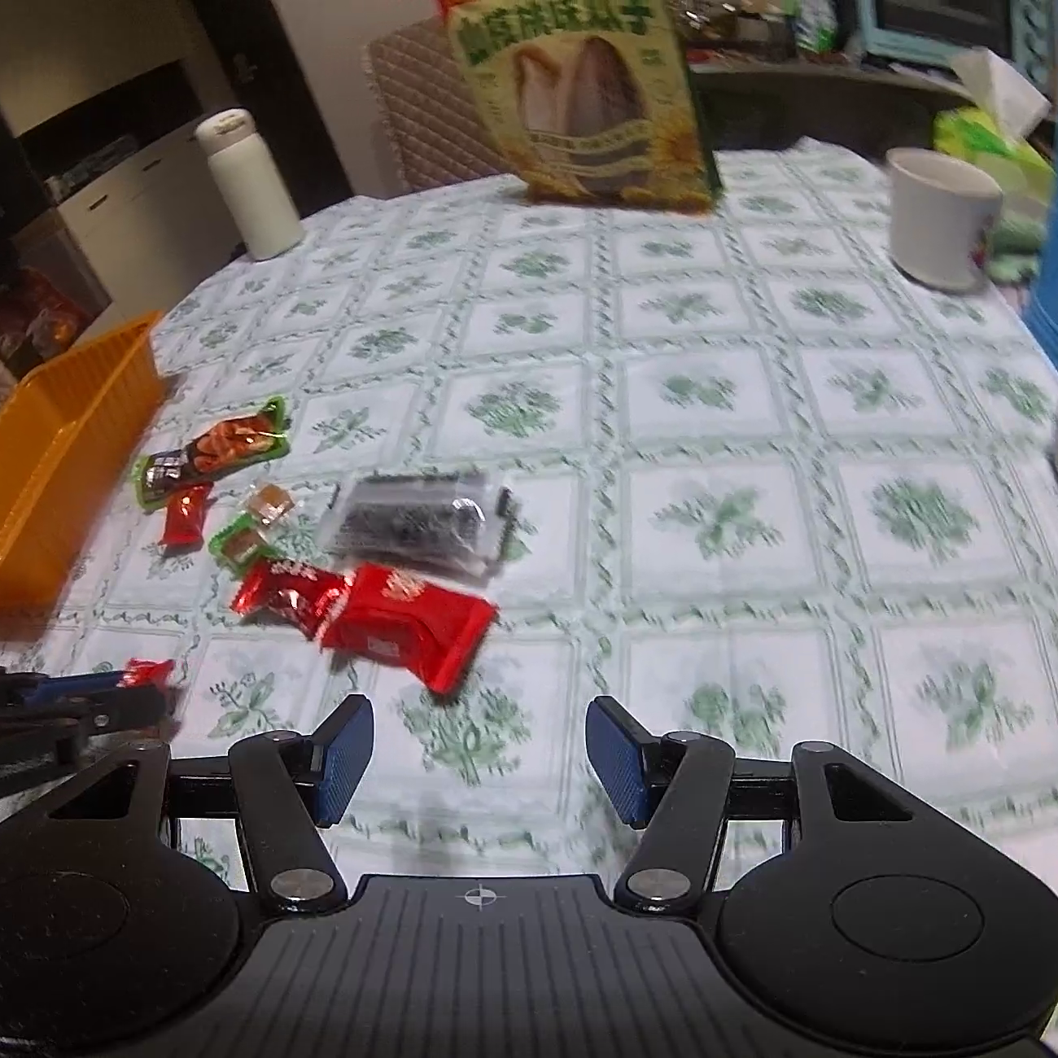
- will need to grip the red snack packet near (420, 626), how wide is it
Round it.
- 4 centimetres
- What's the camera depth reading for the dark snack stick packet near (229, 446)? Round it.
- 35 centimetres
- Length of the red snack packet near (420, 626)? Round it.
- 6 centimetres
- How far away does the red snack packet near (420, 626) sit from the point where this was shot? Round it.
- 23 centimetres
